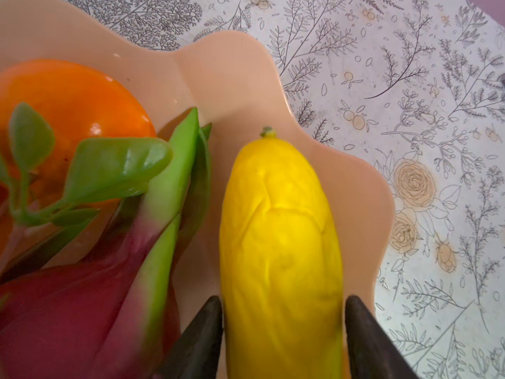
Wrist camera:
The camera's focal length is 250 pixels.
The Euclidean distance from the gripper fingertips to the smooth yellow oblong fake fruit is 30 mm.
